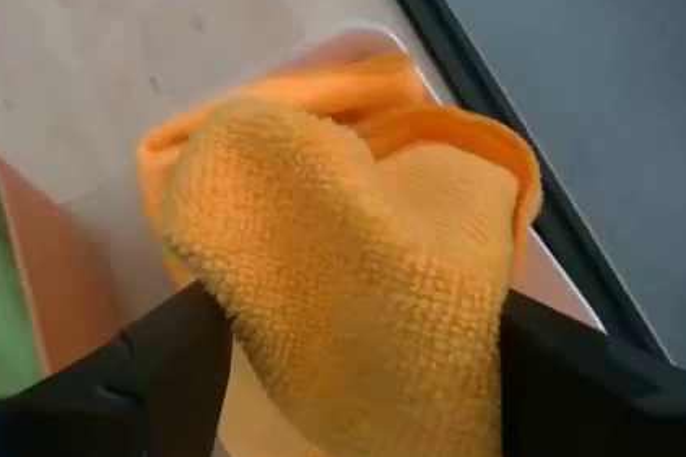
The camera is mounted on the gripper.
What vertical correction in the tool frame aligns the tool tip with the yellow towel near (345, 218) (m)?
Up: 0.023 metres.
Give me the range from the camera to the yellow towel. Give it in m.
0.084 metres.
